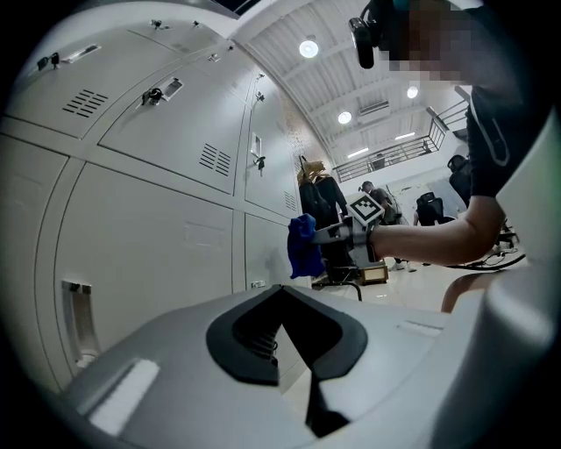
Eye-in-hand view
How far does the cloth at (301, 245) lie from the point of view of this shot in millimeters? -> about 294 mm
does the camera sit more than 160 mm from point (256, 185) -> yes
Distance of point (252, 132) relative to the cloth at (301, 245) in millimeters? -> about 396 mm
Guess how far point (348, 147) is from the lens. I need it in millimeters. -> about 4051 mm
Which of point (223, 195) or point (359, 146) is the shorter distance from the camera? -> point (223, 195)
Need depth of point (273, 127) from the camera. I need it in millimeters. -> about 544 mm
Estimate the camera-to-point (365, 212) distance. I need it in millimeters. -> about 256 mm
